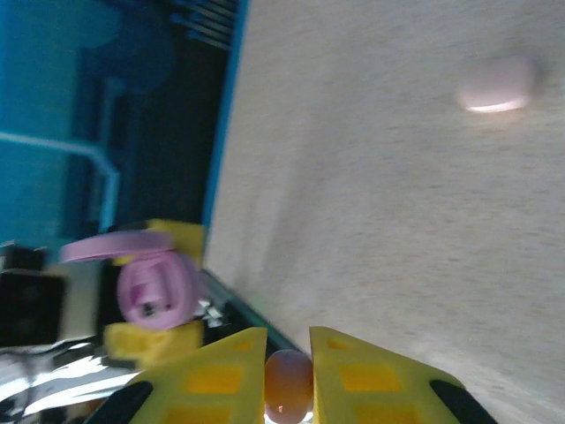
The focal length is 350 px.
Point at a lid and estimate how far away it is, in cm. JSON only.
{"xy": [120, 243], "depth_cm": 15.9}
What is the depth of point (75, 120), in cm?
67.8
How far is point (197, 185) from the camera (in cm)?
84.0
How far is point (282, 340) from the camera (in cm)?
53.1
